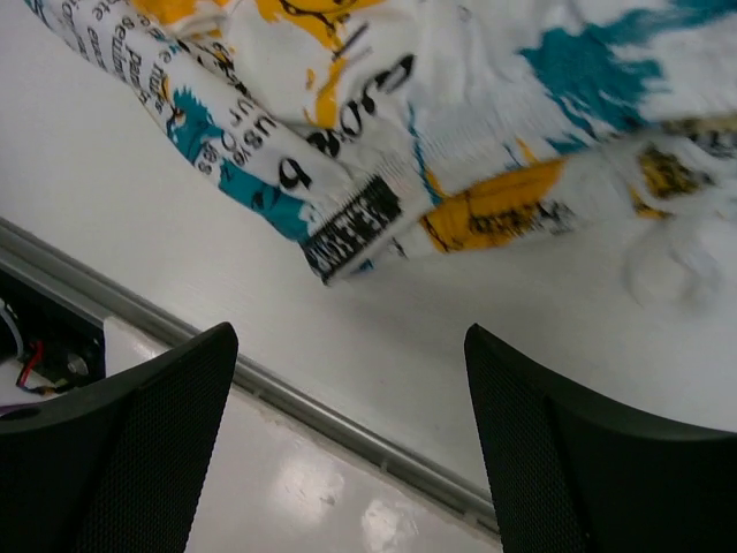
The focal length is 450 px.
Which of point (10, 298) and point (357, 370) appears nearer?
point (357, 370)

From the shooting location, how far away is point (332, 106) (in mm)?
172

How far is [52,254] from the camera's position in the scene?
0.997 ft

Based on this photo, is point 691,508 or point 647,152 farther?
point 647,152

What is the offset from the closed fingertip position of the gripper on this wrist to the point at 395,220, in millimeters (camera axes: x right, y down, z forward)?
(17, -43, 37)

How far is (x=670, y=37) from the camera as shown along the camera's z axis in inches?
4.90

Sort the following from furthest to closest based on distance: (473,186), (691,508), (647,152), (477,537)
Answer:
(477,537), (473,186), (647,152), (691,508)

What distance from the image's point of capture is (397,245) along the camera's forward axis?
195 mm

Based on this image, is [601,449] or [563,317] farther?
[563,317]

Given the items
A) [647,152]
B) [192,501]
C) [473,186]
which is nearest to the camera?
[192,501]

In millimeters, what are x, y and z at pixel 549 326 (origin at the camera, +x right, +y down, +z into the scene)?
(75, 17, 186)

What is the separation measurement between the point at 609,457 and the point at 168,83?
0.216m

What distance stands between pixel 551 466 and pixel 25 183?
329mm

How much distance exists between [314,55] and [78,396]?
0.466ft

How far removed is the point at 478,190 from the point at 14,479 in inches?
6.03

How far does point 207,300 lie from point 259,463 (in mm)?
126

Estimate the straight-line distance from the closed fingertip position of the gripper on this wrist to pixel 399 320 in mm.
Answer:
68

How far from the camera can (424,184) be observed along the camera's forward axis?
174mm

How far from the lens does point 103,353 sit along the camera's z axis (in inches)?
12.90

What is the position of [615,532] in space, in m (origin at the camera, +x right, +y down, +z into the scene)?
(0.036, 0.036, 0.064)

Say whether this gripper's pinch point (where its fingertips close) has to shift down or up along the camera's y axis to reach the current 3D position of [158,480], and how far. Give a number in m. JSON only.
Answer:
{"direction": "down", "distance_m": 0.025}

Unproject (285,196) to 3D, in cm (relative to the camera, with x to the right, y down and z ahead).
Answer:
(-3.8, -4.0, 20.2)

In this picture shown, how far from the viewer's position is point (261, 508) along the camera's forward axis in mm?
334

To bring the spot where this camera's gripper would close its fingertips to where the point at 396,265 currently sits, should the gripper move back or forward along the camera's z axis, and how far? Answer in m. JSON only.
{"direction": "forward", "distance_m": 0.051}

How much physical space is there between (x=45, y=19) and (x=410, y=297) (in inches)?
8.63

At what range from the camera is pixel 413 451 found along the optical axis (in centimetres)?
25.6

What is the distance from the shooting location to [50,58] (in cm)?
22.3
